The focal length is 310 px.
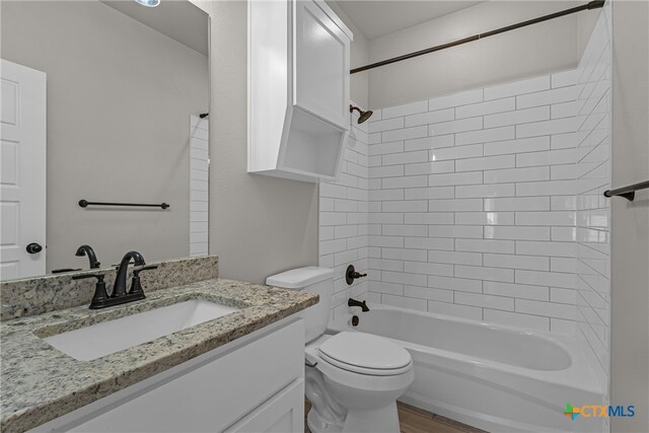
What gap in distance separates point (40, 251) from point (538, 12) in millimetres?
3049

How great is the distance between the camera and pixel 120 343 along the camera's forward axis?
91cm

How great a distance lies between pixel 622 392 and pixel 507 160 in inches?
58.7

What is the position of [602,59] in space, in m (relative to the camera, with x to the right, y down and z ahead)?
(1.36, -0.77, 1.53)

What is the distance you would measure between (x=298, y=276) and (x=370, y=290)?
4.02 feet

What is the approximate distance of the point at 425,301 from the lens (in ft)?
8.29

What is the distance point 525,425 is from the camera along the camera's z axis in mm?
1622

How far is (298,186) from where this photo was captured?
1970 mm

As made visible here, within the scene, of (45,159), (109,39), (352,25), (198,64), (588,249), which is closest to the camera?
(45,159)

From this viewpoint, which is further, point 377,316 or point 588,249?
point 377,316

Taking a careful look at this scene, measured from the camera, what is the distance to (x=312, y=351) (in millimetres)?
1681

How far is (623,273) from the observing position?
1.24 m

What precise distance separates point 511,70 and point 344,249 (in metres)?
1.79

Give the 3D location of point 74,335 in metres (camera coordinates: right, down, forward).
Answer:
(-0.67, 0.32, 0.84)

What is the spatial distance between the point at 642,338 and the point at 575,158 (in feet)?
4.53

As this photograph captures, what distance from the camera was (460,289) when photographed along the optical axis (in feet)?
7.83

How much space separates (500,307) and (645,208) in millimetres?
1393

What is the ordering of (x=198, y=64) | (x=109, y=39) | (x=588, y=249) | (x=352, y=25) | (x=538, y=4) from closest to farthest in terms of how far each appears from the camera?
(x=109, y=39), (x=198, y=64), (x=588, y=249), (x=538, y=4), (x=352, y=25)

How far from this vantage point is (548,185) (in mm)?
2102

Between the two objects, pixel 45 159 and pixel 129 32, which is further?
pixel 129 32

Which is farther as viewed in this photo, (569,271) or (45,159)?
(569,271)

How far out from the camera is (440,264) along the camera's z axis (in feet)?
8.10

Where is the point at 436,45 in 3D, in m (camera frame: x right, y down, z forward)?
(0.91, -1.40, 2.54)
